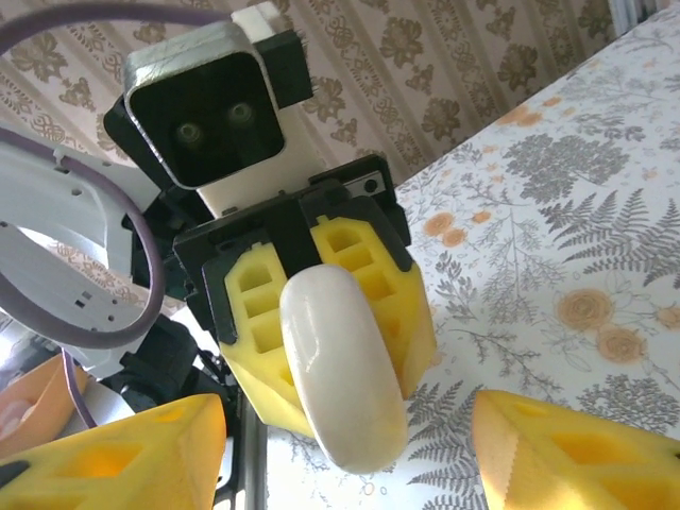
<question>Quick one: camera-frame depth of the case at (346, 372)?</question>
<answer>Approx. 8.7 cm</answer>
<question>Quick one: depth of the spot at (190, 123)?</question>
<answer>Approx. 12.9 cm</answer>
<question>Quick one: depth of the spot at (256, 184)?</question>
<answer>Approx. 17.4 cm</answer>
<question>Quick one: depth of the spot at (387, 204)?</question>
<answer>Approx. 18.3 cm</answer>
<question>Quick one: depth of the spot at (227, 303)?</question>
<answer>Approx. 13.1 cm</answer>
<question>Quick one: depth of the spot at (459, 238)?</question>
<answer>Approx. 47.7 cm</answer>
